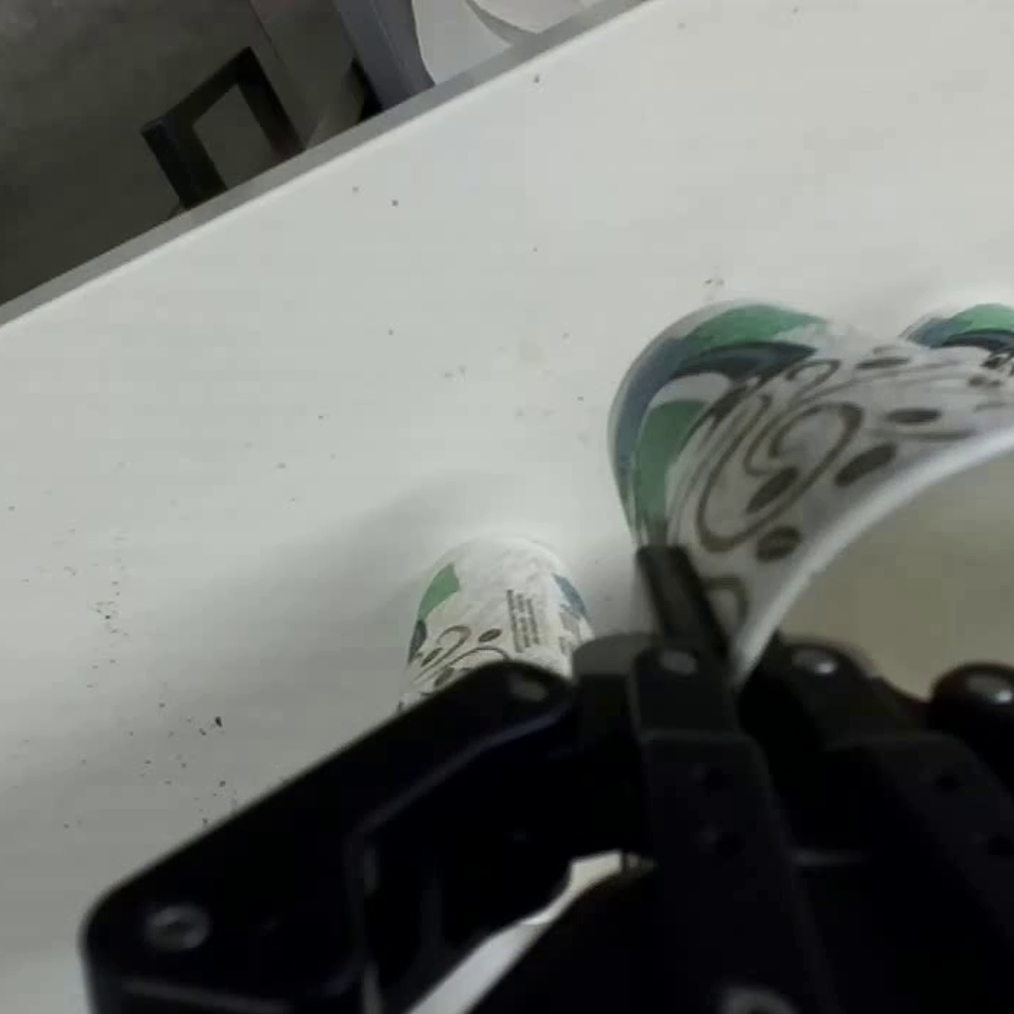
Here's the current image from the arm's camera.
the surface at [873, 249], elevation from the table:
0 centimetres.
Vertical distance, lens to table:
33 centimetres.
